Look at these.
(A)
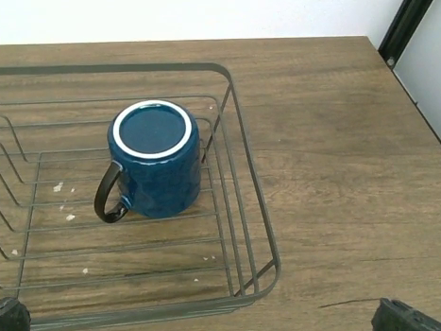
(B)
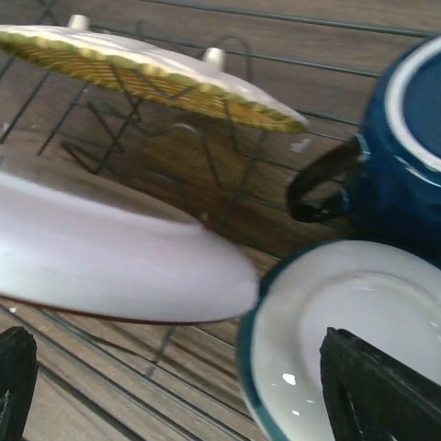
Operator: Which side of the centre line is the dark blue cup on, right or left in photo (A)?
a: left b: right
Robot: a
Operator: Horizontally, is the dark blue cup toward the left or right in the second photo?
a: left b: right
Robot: b
